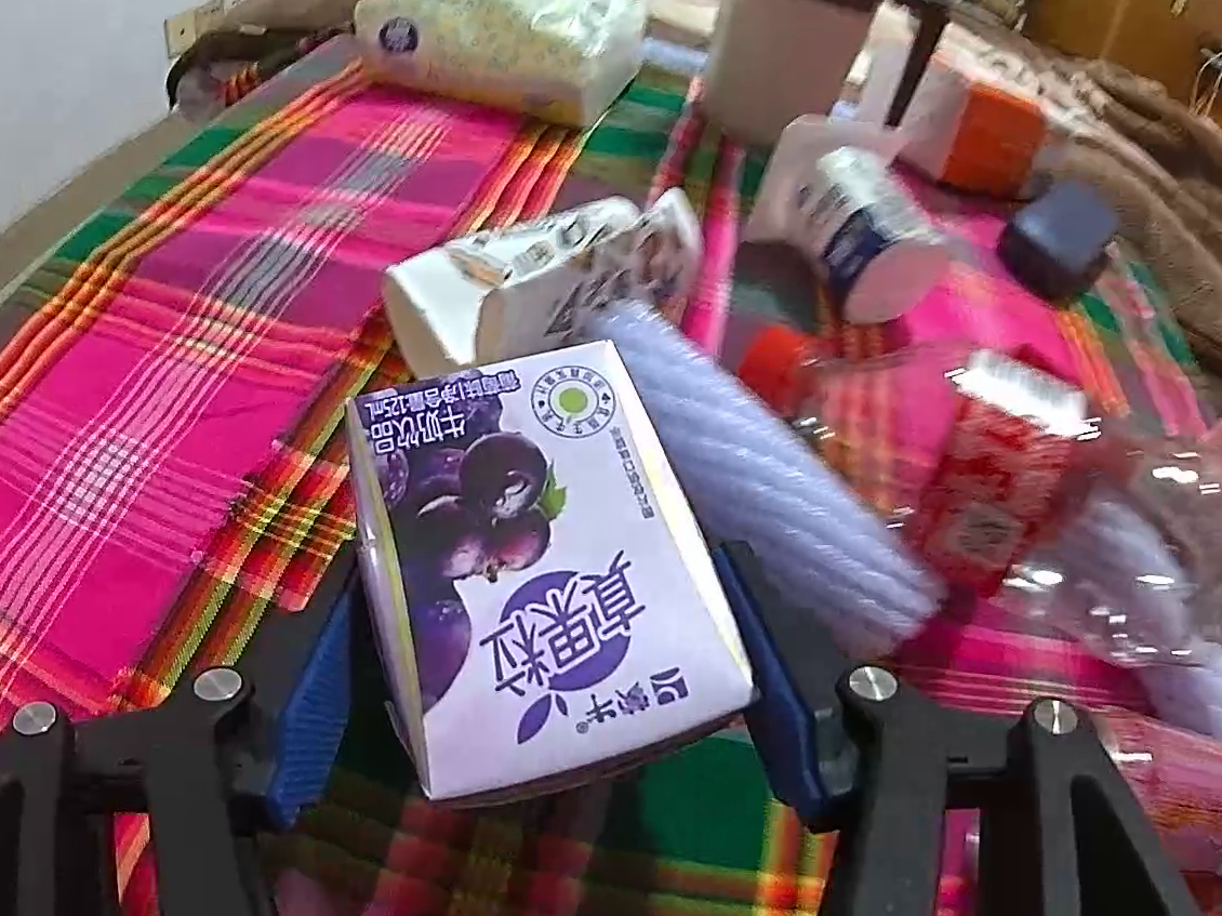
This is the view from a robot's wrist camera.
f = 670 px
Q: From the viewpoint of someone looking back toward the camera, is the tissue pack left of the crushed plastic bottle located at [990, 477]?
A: no
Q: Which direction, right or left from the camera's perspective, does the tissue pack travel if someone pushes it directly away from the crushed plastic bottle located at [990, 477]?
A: left
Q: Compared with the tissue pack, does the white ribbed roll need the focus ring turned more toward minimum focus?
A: yes
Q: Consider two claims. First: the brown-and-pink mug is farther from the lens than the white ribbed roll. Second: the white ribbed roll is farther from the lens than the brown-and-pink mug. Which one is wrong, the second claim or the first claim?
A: the second claim
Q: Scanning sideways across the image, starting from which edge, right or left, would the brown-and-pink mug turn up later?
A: left
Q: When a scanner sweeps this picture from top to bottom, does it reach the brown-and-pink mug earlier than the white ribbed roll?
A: yes
